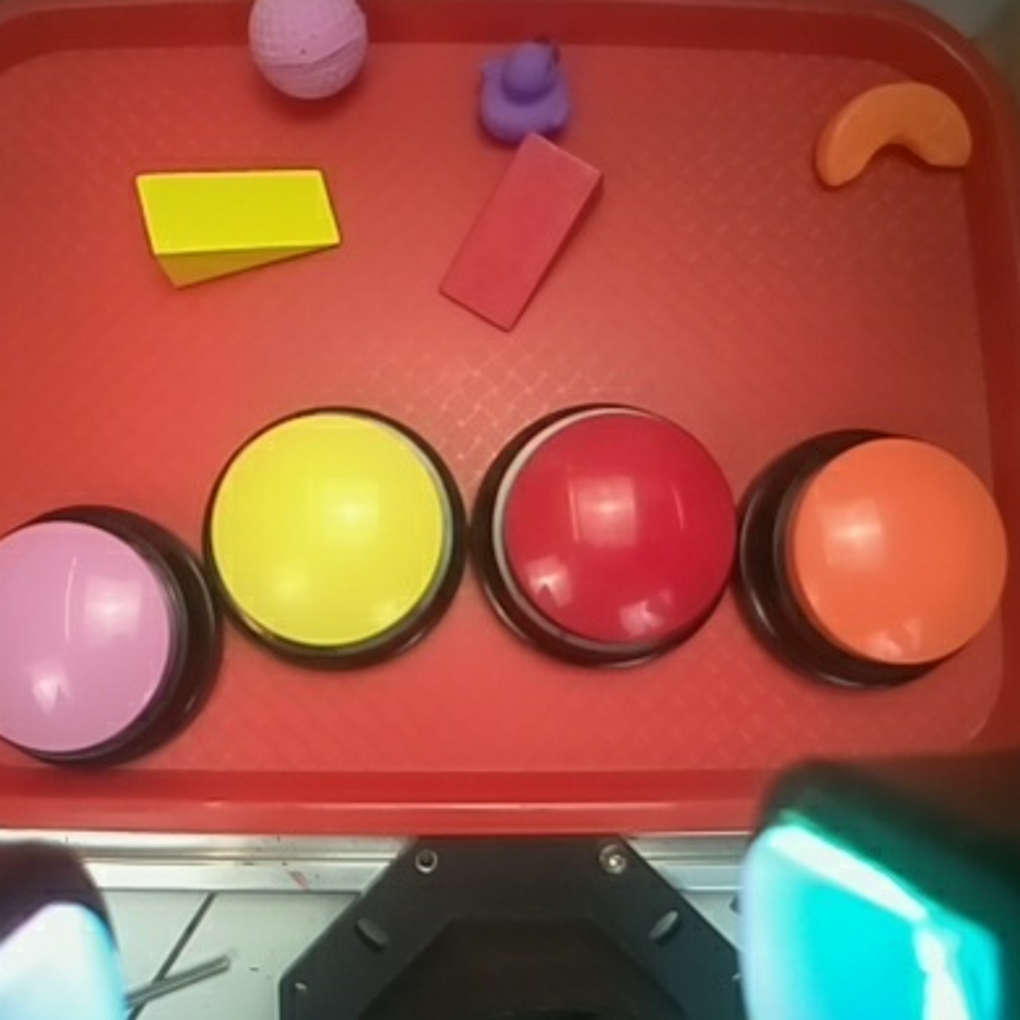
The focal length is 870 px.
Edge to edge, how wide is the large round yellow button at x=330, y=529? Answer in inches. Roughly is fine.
3 inches.
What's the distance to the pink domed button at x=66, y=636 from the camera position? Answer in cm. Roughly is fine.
25 centimeters.
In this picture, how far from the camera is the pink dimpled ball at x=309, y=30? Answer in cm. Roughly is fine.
27 centimeters.
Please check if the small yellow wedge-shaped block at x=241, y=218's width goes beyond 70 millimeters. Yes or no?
No.
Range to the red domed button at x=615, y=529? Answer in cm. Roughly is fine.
26 centimeters.
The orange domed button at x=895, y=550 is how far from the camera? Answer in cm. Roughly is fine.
27 centimeters.
